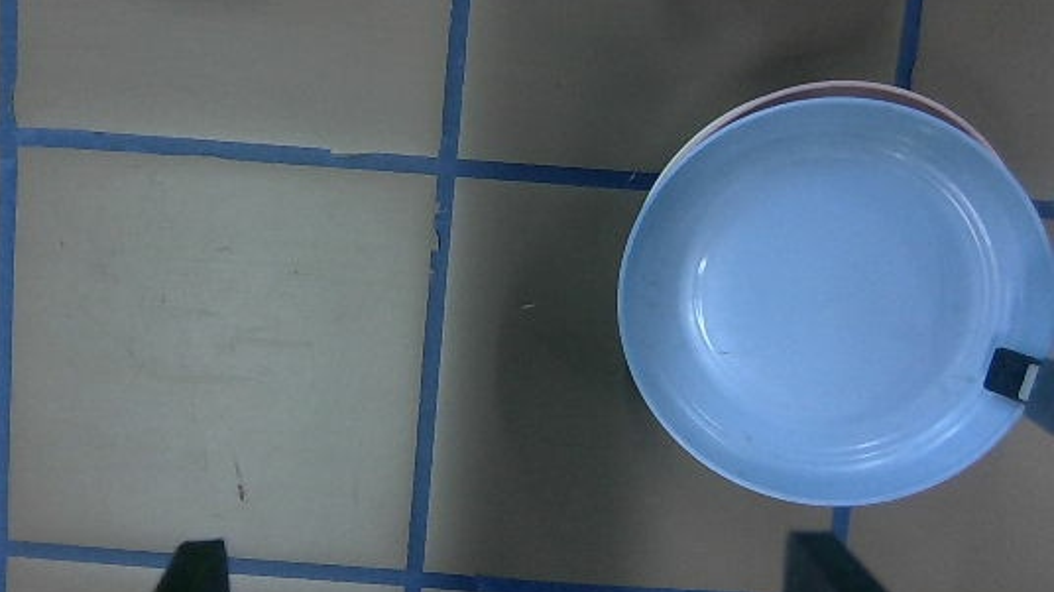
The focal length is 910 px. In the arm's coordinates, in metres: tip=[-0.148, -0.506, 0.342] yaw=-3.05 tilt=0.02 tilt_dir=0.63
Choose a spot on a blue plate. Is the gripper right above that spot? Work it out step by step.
Blue plate: at (832, 264)
Where the gripper would land: (461, 262)
Offset right in the picture ≈ 0.204 m
Offset up in the picture ≈ -0.002 m
Picture right, in the arm's axes = (cos(yaw), sin(yaw)) = (cos(-3.05), sin(-3.05)) = (-0.996, -0.091)
Picture up, in the arm's axes = (-sin(yaw), cos(yaw)) = (0.091, -0.996)
Move = offset right · picture right + offset up · picture up = 0.204 · (-0.996, -0.091) + (-0.002) · (0.091, -0.996) = (-0.203, -0.017) m
Goal = tip + move = (-0.148, -0.506) + (-0.203, -0.017) = (-0.351, -0.523) m
Length of the move = √((-0.203)² + (-0.017)²) = 0.204 m
Lined up (within 0.02 m)? 0.204 ≥ 0.02, so no
